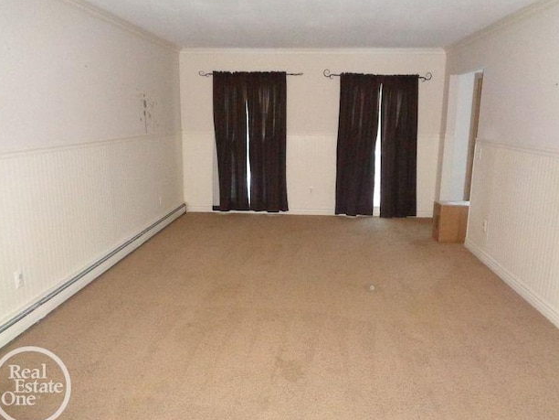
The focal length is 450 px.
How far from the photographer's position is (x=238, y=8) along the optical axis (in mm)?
3517

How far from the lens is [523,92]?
354cm

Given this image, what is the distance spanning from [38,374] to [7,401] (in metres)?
0.22

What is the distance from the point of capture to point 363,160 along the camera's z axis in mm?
5830

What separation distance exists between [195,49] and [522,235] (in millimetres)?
4382

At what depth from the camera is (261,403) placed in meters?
2.19

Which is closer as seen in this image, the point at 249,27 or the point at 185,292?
the point at 185,292

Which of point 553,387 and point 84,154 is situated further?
point 84,154

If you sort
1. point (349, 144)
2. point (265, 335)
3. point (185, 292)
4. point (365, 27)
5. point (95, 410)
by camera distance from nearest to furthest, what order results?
1. point (95, 410)
2. point (265, 335)
3. point (185, 292)
4. point (365, 27)
5. point (349, 144)

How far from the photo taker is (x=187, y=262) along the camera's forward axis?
13.8 ft

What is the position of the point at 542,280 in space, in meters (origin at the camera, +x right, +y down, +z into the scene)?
(1.87, 0.50, 3.19)

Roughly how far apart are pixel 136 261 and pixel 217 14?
2298 mm

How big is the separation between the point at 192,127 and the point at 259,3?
294 centimetres

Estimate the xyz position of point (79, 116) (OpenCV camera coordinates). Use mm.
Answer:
(-1535, -717, 3465)

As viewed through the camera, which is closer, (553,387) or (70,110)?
(553,387)

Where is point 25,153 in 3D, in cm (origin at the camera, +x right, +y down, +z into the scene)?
(-158, -35, 280)

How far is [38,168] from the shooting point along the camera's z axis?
2950mm

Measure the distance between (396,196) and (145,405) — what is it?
448 centimetres

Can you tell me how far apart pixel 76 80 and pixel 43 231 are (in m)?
1.17

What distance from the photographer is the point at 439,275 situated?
388cm

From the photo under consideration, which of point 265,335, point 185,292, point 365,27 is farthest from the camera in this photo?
point 365,27

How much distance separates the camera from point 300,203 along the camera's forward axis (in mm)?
6146

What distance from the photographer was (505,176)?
12.5 feet
